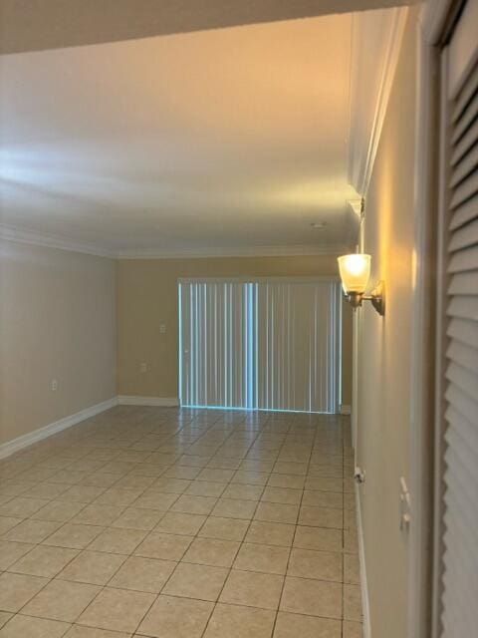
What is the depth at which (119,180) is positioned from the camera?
3.13 metres

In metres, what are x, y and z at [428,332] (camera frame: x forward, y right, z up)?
(0.88, 0.35, -0.02)

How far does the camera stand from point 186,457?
5.14 meters

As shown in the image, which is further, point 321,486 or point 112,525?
point 321,486

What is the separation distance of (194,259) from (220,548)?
4755 millimetres

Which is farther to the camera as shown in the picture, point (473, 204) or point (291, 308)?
point (291, 308)

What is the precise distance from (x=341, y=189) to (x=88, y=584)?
117 inches

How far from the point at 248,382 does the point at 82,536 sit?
3974mm

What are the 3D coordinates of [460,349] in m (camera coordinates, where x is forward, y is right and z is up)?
(0.76, 0.35, -0.05)

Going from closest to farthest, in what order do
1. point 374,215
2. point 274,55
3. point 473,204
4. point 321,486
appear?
point 473,204, point 274,55, point 374,215, point 321,486

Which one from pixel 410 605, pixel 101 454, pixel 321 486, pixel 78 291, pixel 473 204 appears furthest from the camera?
pixel 78 291

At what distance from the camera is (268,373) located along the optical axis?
7035mm

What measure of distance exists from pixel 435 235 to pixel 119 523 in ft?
11.3

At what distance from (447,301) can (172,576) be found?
2.74 m

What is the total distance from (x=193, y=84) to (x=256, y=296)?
530cm

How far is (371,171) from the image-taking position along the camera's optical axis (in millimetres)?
2396

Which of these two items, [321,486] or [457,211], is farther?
[321,486]

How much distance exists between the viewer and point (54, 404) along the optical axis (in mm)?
5980

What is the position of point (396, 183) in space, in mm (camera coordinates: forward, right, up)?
(1381, 449, 384)

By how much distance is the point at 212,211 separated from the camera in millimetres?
4230

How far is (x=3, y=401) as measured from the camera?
5.09m

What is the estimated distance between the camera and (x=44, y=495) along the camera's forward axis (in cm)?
410

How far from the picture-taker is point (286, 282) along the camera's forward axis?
6930 mm
